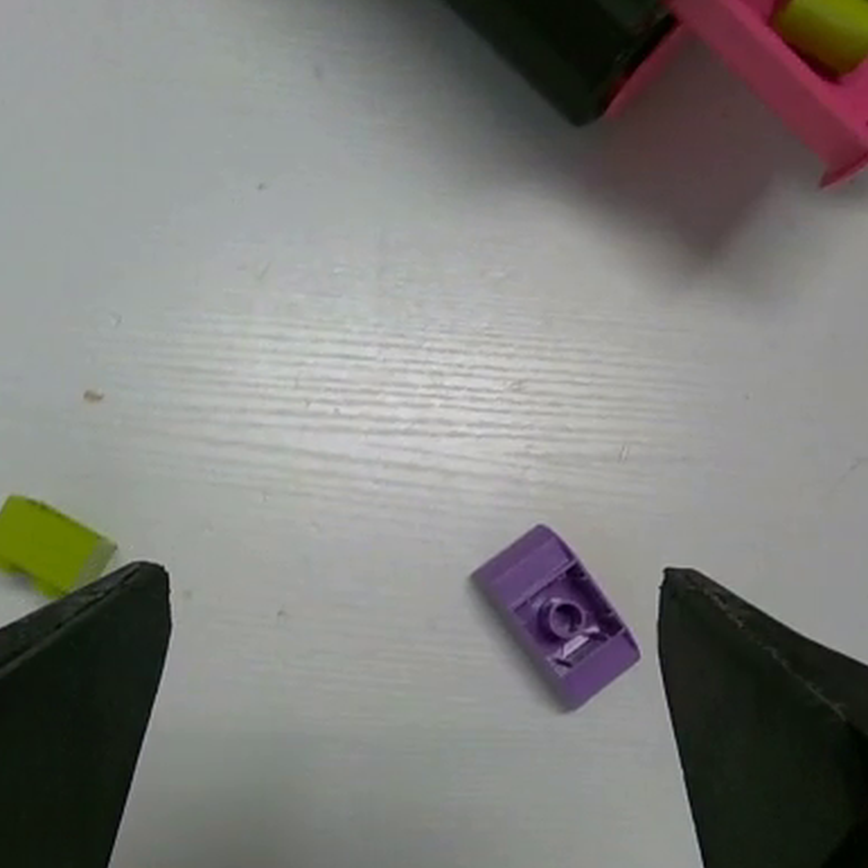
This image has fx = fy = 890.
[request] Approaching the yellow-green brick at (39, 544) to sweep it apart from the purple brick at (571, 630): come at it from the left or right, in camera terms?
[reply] right
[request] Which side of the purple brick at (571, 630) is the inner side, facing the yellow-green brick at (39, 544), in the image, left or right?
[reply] left
